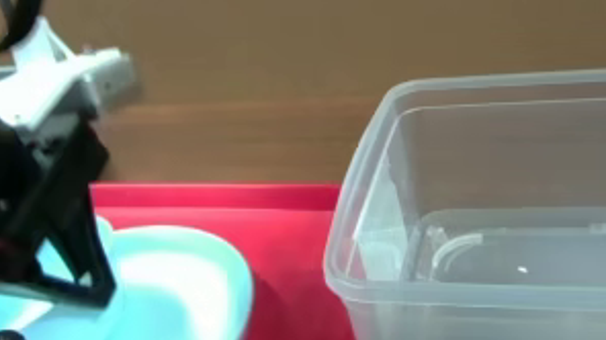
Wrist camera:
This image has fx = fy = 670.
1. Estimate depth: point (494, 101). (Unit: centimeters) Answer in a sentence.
Looking through the camera, point (494, 101) is about 36 cm away.
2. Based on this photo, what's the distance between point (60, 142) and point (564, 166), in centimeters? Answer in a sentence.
Measured in 3D, the distance from point (60, 142) to point (564, 166) is 26 cm.
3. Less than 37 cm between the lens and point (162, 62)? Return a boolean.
False
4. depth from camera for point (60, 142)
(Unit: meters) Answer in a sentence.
Point (60, 142) appears at a camera distance of 0.28 m.
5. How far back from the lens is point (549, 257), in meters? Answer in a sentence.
The depth of point (549, 257) is 0.37 m.
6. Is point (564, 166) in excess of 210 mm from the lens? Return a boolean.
True
